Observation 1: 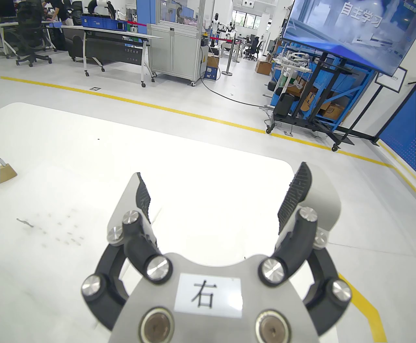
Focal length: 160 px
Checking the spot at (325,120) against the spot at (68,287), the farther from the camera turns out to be the spot at (325,120).
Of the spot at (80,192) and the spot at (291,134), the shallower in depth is the spot at (80,192).
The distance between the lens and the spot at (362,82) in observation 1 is 1.93 m.
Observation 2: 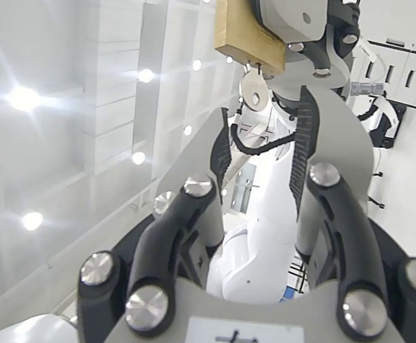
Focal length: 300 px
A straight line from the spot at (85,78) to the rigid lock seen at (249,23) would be 4.02 m long.
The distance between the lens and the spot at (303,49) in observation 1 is 2.73 m.
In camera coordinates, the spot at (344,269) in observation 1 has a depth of 0.95 m.
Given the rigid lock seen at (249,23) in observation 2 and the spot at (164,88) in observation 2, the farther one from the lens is the spot at (164,88) in observation 2.
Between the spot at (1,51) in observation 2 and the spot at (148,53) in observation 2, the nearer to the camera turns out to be the spot at (1,51) in observation 2.
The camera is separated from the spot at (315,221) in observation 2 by 0.08 m.
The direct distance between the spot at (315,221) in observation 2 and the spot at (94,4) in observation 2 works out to 3.99 m.
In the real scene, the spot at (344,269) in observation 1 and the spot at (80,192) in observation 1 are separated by 1.47 m, point to point.
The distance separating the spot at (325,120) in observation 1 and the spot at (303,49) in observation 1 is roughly 1.44 m.
